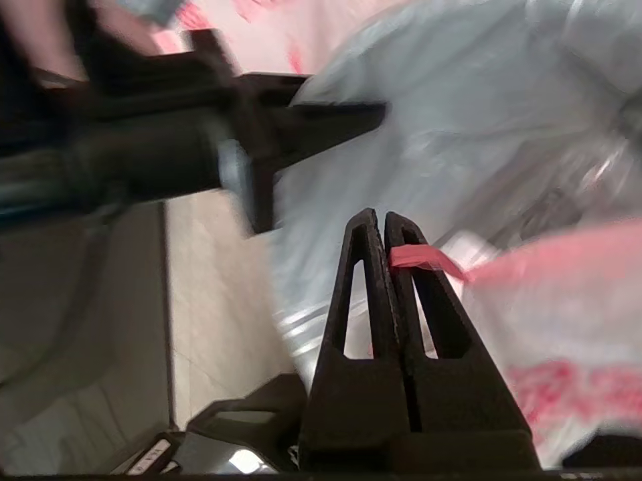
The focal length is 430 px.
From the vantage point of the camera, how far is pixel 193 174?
0.219m

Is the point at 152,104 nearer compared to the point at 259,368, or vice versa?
the point at 152,104

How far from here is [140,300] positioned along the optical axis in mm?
926

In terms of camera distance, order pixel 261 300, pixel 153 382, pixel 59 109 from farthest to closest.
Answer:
1. pixel 153 382
2. pixel 261 300
3. pixel 59 109

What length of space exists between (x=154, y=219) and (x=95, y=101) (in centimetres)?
70.5

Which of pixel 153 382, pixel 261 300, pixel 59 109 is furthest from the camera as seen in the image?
pixel 153 382

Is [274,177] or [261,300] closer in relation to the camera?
[274,177]

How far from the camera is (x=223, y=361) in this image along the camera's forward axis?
88.1cm

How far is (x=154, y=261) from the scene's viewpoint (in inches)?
35.54

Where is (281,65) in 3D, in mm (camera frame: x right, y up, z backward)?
(-43, 190, -469)

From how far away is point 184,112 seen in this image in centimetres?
20.5

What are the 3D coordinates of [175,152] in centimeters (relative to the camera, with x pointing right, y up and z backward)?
(-6.9, 4.2, -21.0)

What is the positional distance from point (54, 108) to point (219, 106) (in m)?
0.067

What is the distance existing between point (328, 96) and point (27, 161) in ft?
0.462

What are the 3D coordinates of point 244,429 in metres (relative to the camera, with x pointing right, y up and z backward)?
(-0.080, -0.198, -0.455)

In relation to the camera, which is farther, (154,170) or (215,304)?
(215,304)

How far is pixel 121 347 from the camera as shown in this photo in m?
0.950

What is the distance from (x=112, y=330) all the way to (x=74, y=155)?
829 mm

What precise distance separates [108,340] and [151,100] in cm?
86.3

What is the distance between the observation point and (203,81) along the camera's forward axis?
207 millimetres

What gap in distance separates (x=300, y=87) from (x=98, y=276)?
0.767 metres

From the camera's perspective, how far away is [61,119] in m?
0.183

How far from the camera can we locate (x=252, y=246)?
72.5 cm
